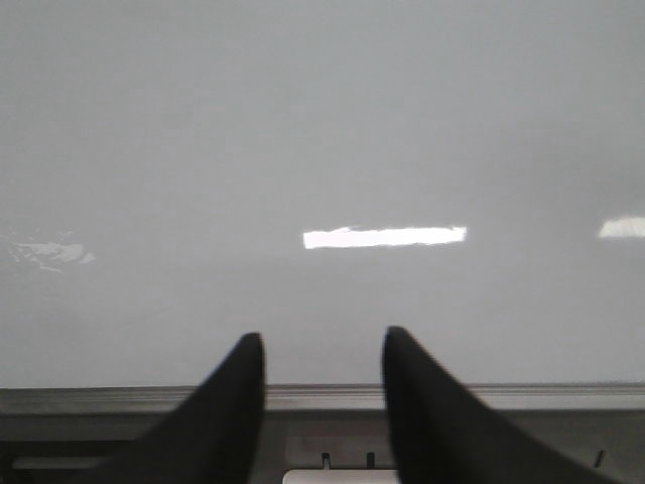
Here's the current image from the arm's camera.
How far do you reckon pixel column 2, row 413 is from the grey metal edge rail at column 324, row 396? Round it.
Straight line: 24 centimeters.
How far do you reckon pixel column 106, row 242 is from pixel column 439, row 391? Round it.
Straight line: 33 centimeters.
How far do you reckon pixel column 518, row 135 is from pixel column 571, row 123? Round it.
Straight line: 4 centimeters.
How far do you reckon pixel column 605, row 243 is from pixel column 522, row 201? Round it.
Straight line: 6 centimeters.
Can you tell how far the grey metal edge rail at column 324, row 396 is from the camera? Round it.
It's 36 centimeters away.
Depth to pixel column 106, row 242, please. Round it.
It's roughly 37 centimeters from the lens.
